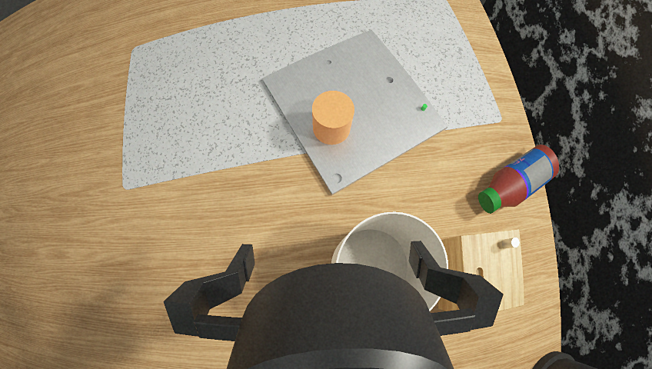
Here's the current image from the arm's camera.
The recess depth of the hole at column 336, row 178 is 0.004 m.
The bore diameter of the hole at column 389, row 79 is 0.011 m.
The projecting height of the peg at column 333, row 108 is 0.051 m.
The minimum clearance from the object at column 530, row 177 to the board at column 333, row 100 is 0.088 m.
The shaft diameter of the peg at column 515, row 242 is 0.010 m.
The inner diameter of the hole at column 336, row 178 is 0.012 m.
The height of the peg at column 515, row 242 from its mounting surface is 0.019 m.
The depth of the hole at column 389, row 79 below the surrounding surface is 0.006 m.
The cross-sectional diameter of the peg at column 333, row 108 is 0.047 m.
